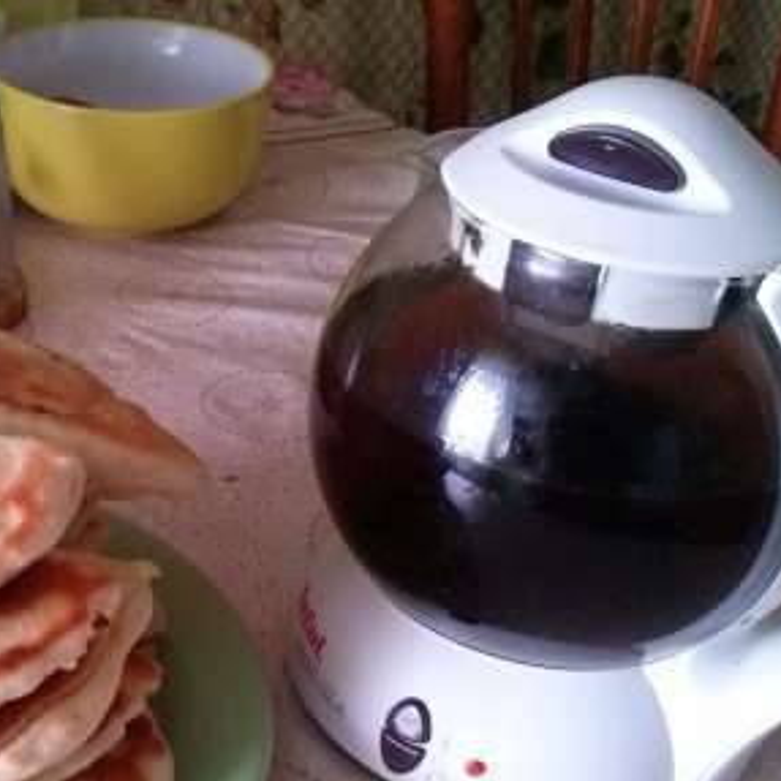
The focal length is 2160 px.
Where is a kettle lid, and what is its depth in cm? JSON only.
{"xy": [638, 183], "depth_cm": 61.0}
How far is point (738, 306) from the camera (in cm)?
61.4
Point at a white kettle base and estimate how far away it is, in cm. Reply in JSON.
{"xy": [485, 719], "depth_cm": 67.3}
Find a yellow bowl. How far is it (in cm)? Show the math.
Location: (131, 121)
Edges: (4, 118), (265, 126)
Size in the image = √((265 − 4)² + (126 − 118)²) = 261 px
Physical size ≈ 12.2 cm
Depth = focal length × physical size / size in the image = 2160 × 12.2 / 261 = 101.0 cm
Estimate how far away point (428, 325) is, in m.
0.669
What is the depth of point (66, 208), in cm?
101.7
